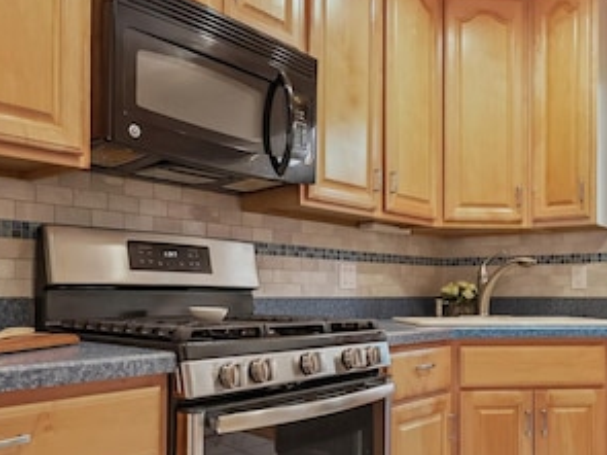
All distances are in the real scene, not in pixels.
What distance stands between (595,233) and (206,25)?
6.29 feet

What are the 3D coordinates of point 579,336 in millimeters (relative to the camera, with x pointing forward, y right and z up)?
(2221, 986, -392)

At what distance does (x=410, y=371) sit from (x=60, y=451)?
3.86 ft

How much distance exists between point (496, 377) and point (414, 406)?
1.26 feet

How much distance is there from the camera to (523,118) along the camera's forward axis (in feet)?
9.21

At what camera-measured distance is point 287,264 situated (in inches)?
97.0

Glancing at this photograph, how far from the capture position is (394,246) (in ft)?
9.74

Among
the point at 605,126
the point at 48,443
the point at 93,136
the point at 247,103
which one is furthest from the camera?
the point at 605,126

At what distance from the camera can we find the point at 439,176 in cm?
277

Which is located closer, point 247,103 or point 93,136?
point 93,136

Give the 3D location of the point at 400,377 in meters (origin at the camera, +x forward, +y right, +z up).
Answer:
(1.97, 0.31, -0.47)

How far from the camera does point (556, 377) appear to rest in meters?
2.22

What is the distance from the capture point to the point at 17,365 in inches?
43.7

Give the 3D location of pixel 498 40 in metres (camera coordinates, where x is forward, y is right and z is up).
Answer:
(2.85, 0.85, 0.80)

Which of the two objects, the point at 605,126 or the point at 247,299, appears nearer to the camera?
the point at 247,299

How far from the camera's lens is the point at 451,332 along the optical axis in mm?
2163

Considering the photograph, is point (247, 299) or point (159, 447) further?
point (247, 299)

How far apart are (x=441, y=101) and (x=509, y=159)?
38 cm

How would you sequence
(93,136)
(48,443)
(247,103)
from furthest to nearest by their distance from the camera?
(247,103)
(93,136)
(48,443)

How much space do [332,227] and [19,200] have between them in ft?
4.15

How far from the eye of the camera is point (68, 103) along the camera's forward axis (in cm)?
160

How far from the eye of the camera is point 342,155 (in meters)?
2.34

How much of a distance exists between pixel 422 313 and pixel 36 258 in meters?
1.90
